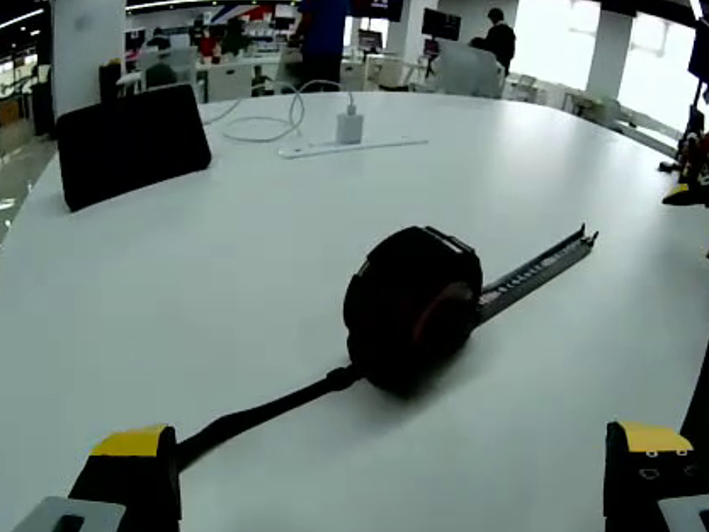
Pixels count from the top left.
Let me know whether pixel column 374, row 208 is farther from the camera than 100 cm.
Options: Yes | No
No
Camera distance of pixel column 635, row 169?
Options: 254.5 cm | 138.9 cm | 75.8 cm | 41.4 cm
75.8 cm
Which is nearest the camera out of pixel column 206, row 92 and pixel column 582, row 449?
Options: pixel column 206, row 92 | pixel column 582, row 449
pixel column 582, row 449
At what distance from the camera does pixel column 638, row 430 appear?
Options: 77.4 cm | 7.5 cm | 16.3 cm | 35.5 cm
7.5 cm
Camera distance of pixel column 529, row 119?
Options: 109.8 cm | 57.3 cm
109.8 cm
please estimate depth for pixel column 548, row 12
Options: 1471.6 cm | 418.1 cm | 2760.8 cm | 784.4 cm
418.1 cm
